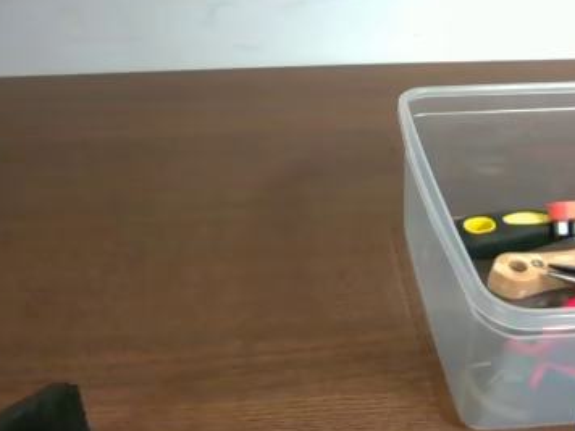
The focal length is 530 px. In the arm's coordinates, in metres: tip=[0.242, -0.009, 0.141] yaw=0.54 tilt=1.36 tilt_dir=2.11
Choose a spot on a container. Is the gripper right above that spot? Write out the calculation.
Container: pixel (520, 146)
Going straight down, the gripper lands: below the picture
Gap right in the picture ≈ 0.119 m
Gap up in the picture ≈ 0.248 m
Picture right, in the arm's axes = (cos(yaw), sin(yaw)) = (cos(0.54), sin(0.54)) = (0.858, 0.514)
Picture up, in the arm's axes = (-sin(yaw), cos(yaw)) = (-0.514, 0.858)
Move = gap right · picture right + gap up · picture up = 0.119 · (0.858, 0.514) + 0.248 · (-0.514, 0.858) = (-0.025, 0.274) m
New position = tip + move = (0.242, -0.009) + (-0.025, 0.274) = (0.217, 0.265) m
Length of the move = √((-0.025)² + 0.274²) = 0.275 m
Lined up (within 0.02 m)? 0.275 ≥ 0.02, so no
